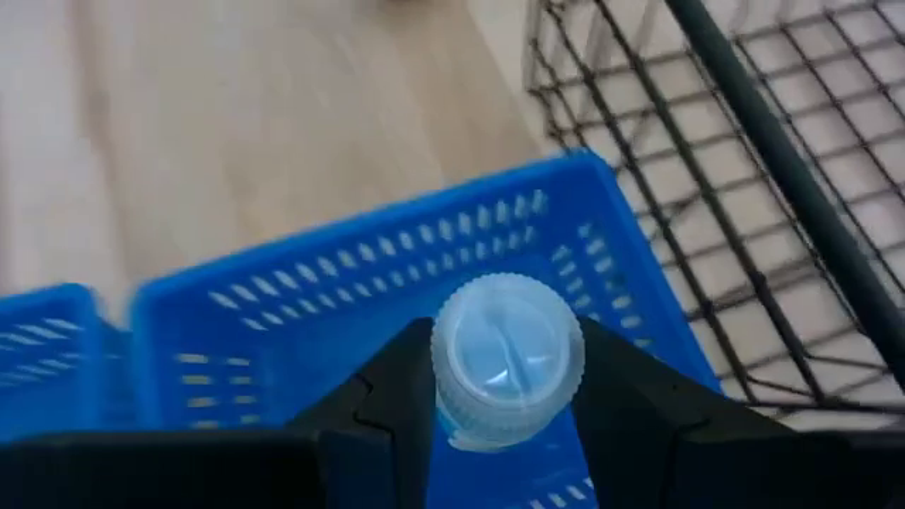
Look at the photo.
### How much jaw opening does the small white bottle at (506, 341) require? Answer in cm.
2.9cm

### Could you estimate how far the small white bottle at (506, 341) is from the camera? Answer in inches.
3.3in

